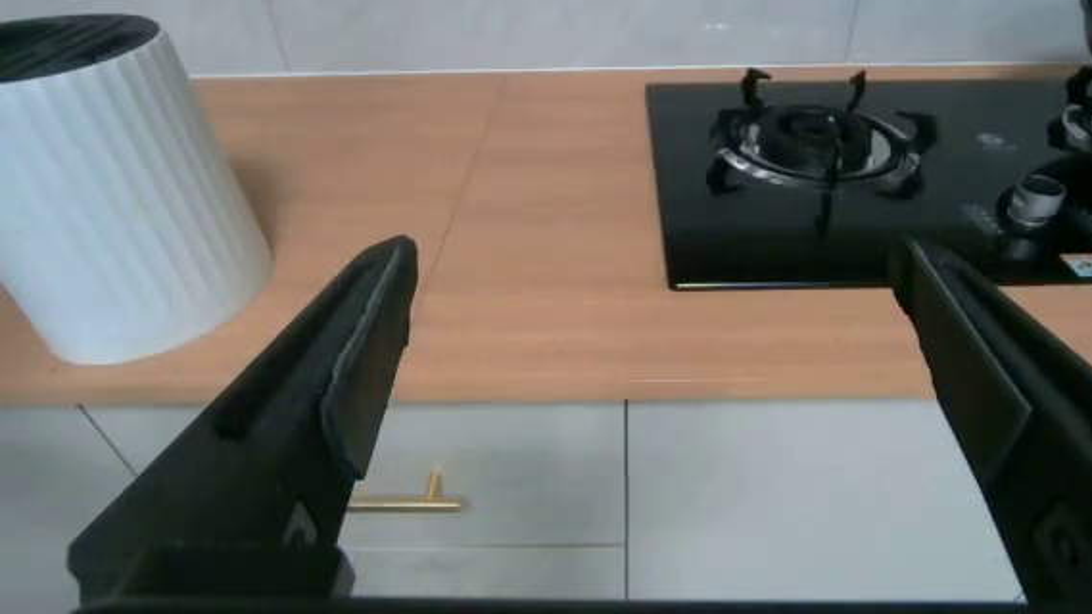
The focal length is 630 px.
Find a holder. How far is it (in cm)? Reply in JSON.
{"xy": [116, 183], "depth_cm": 37.9}
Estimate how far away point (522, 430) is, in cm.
45.7
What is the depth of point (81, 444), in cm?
48.7
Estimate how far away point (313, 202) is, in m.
0.55
